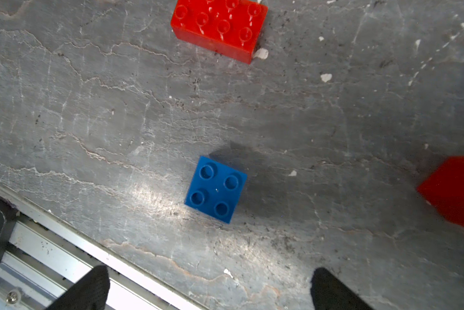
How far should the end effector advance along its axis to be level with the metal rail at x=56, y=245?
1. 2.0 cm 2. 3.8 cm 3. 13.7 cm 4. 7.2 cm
4
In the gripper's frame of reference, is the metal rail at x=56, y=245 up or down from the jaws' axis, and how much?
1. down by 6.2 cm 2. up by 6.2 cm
1
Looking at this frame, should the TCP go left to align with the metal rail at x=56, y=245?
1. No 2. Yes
2
